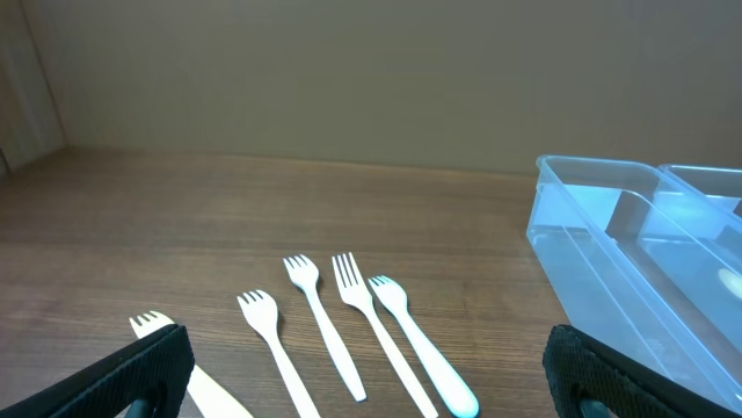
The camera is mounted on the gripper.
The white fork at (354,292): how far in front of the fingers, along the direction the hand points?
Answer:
21.2 centimeters
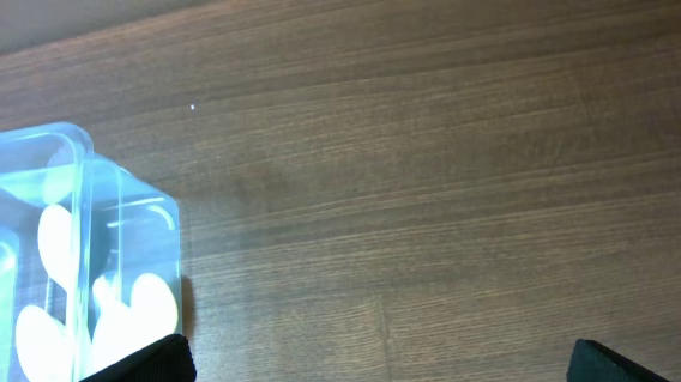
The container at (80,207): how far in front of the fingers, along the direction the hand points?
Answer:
11.0 centimeters
